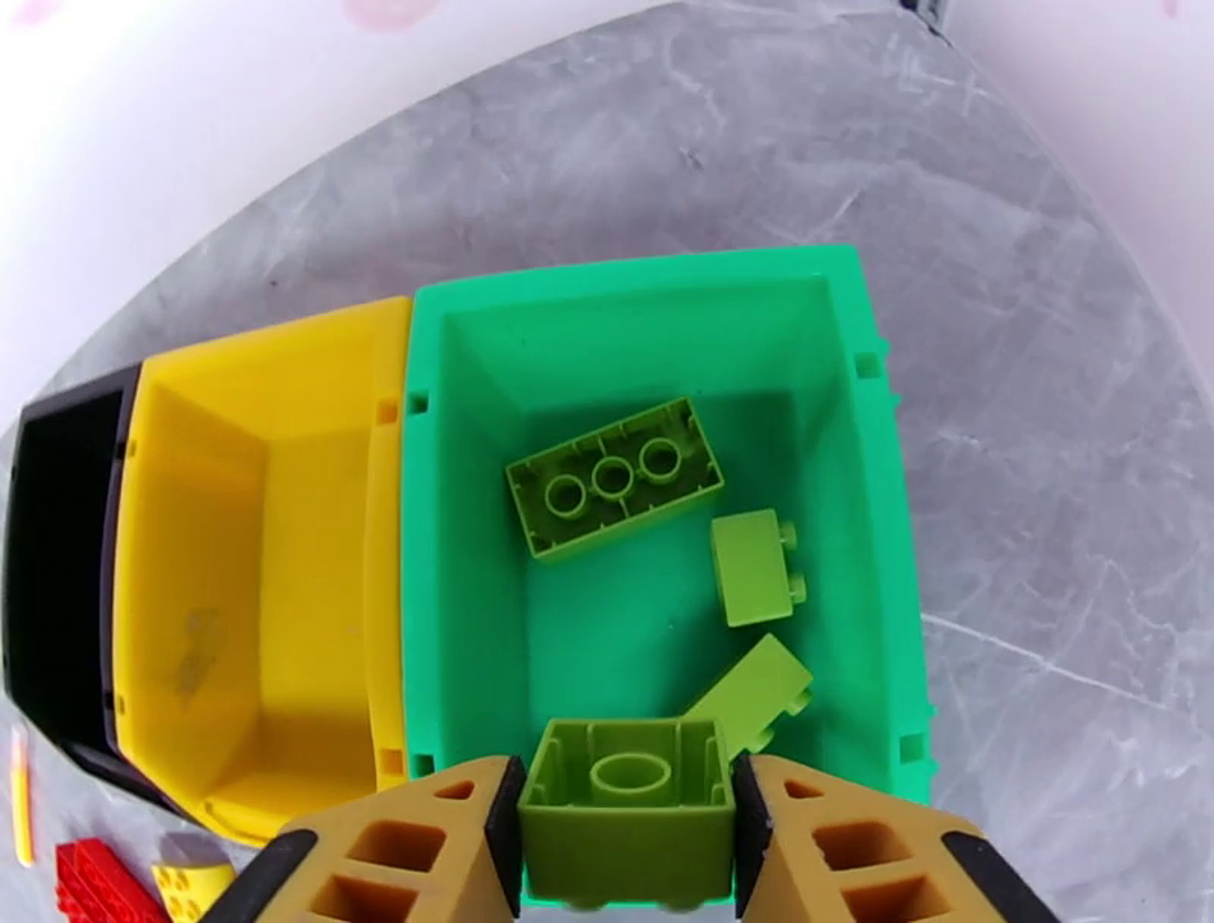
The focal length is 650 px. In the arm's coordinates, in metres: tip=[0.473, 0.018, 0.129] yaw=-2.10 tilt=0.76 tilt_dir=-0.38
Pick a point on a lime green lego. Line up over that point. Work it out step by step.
Lime green lego: at (588, 847)
Where the gripper would land: (636, 784)
Gap right in the image ≈ -0.005 m
Gap up in the image ≈ -0.007 m
Image right, in the arm's axes = (cos(yaw), sin(yaw)) = (cos(-2.10), sin(-2.10)) = (-0.505, -0.863)
Image up, in the arm's axes = (-sin(yaw), cos(yaw)) = (0.863, -0.505)
Move = gap right · image right + gap up · image up = -0.005 · (-0.505, -0.863) + (-0.007) · (0.863, -0.505) = (-0.004, 0.008) m
Goal = tip + move = (0.473, 0.018) + (-0.004, 0.008) = (0.469, 0.026) m
Distance to move = √((-0.004)² + 0.008²) = 0.009 m
Lined up already (within 0.02 m)? 0.009 < 0.02, so yes
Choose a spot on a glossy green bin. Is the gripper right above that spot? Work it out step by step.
Glossy green bin: at (524, 360)
Where the gripper would land: (636, 784)
Gap right in the image ≈ -0.041 m
Gap up in the image ≈ 0.104 m
Image right, in the arm's axes = (cos(yaw), sin(yaw)) = (cos(-2.10), sin(-2.10)) = (-0.505, -0.863)
Image up, in the arm's axes = (-sin(yaw), cos(yaw)) = (0.863, -0.505)
Move = gap right · image right + gap up · image up = -0.041 · (-0.505, -0.863) + 0.104 · (0.863, -0.505) = (0.110, -0.017) m
Goal = tip + move = (0.473, 0.018) + (0.110, -0.017) = (0.583, 0.001) m
Distance to move = √(0.110² + (-0.017)²) = 0.111 m
Lined up (within 0.02 m)? 0.111 ≥ 0.02, so no
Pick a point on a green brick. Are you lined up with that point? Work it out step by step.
Green brick: at (768, 680)
Where the gripper would land: (636, 784)
Gap right in the image ≈ 0.026 m
Gap up in the image ≈ 0.011 m
Image right, in the arm's axes = (cos(yaw), sin(yaw)) = (cos(-2.10), sin(-2.10)) = (-0.505, -0.863)
Image up, in the arm's axes = (-sin(yaw), cos(yaw)) = (0.863, -0.505)
Move = gap right · image right + gap up · image up = 0.026 · (-0.505, -0.863) + 0.011 · (0.863, -0.505) = (-0.004, -0.028) m
Goal = tip + move = (0.473, 0.018) + (-0.004, -0.028) = (0.469, -0.010) m
Distance to move = √((-0.004)² + (-0.028)²) = 0.028 m
Lined up (within 0.02 m)? 0.028 ≥ 0.02, so no
